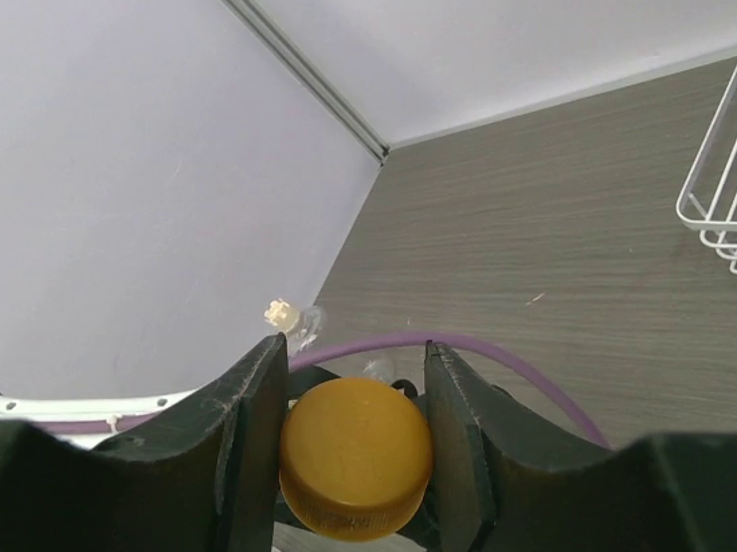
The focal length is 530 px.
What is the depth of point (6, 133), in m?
0.681
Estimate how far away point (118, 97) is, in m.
0.771
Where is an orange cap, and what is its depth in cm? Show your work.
Location: (356, 442)
Opposite edges: (356, 379), (356, 540)
Apparent size = 540 - 379 = 161 px
Actual size ~ 3.7 cm
Depth = focal length * actual size / apparent size = 530 * 3.7 / 161 = 12.2 cm
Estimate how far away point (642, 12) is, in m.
0.631
